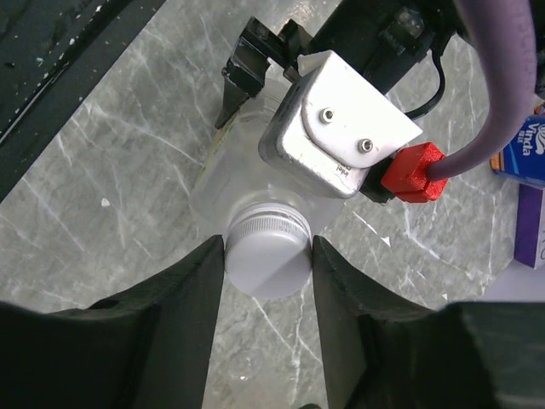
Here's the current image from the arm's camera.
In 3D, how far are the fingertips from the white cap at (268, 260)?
~9 millimetres
